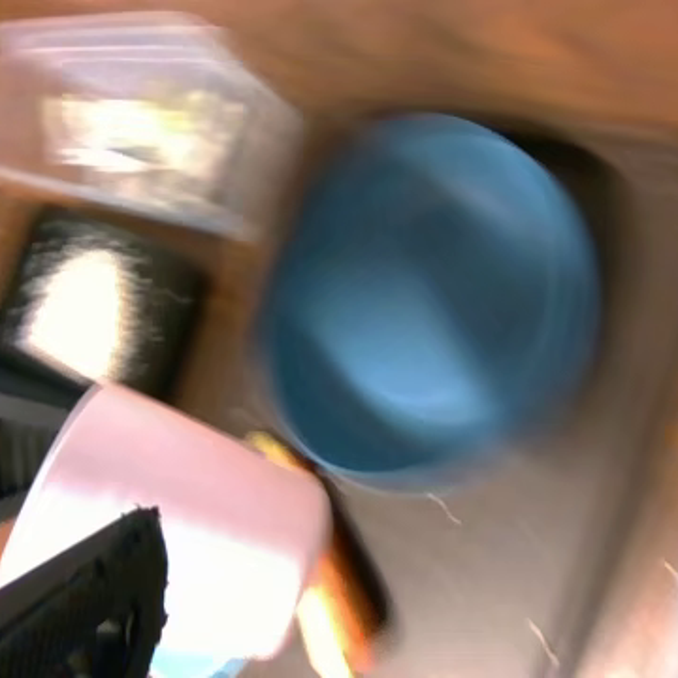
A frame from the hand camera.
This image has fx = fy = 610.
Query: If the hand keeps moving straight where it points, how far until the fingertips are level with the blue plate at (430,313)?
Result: About 27.8 centimeters, forward only.
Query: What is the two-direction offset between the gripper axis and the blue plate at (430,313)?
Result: The gripper should go 0.6 centimeters right and 7.3 centimeters down.
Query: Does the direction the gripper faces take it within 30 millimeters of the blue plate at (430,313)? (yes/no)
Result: No.
